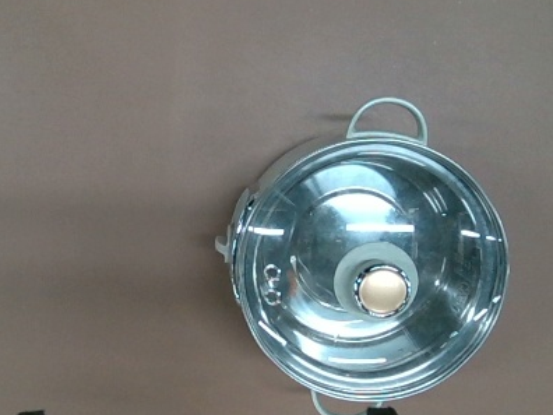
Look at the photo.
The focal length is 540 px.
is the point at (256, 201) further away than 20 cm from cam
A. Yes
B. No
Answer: A
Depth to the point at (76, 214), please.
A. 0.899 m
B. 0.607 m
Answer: B
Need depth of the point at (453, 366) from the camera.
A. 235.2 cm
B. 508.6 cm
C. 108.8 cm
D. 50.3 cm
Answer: D
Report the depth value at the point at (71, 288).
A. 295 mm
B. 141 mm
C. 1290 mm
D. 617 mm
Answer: D
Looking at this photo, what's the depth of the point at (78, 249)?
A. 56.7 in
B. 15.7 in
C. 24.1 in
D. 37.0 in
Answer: C
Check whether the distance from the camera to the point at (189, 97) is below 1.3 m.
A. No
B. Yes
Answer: B
